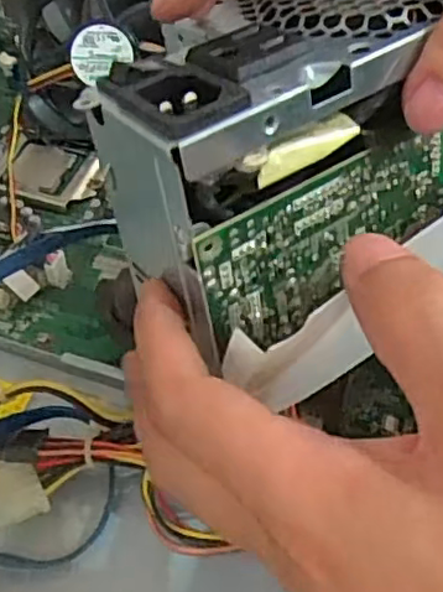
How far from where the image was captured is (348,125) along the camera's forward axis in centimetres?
19.9

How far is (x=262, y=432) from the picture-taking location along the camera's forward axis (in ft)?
0.553

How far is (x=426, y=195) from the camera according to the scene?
234mm

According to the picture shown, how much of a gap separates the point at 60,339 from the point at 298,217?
17.2 cm

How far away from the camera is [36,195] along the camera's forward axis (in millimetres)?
386

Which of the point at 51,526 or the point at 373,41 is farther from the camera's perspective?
the point at 51,526

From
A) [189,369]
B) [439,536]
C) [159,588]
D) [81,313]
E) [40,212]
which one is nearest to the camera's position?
[439,536]

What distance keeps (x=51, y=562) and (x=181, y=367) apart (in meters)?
0.144

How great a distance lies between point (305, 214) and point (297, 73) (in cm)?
4.0

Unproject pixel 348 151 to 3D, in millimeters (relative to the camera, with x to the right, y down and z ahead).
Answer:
(36, -41, 202)

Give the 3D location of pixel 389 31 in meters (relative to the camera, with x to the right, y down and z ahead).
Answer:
(0.047, -0.074, 0.198)

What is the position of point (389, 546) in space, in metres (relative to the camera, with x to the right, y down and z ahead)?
(0.033, 0.048, 0.149)

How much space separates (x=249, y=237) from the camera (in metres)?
0.197

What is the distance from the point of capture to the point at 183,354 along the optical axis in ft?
0.612

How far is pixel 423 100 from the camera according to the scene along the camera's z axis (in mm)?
195

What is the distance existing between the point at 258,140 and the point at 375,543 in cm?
9.4

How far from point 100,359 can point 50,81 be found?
0.530 ft

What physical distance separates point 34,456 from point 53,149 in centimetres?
18.8

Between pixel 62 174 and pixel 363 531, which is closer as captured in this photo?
pixel 363 531

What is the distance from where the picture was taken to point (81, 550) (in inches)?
11.49

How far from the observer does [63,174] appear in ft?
1.301

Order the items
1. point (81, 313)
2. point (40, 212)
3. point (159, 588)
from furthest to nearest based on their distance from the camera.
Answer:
1. point (40, 212)
2. point (81, 313)
3. point (159, 588)

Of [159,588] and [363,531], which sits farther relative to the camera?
[159,588]
